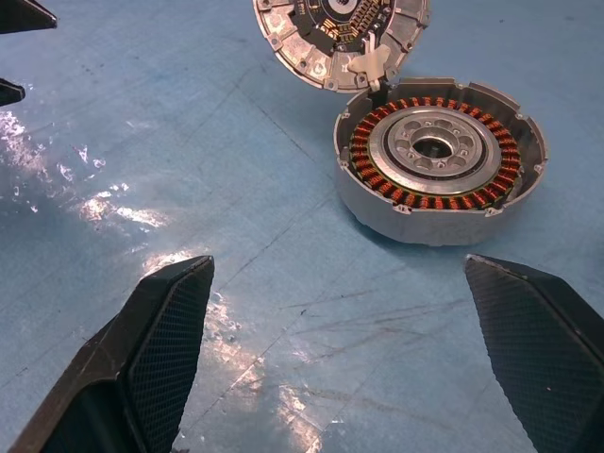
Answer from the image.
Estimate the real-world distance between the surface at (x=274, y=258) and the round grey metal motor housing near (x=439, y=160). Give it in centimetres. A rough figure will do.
Close to 9 centimetres.
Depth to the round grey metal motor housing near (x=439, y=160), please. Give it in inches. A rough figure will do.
Somewhere near 7 inches.
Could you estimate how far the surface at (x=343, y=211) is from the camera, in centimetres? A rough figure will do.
Approximately 19 centimetres.
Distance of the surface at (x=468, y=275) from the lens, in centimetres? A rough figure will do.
Depth: 10 centimetres.
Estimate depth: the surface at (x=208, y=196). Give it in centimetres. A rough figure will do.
Around 20 centimetres.
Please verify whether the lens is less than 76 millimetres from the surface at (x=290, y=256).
no
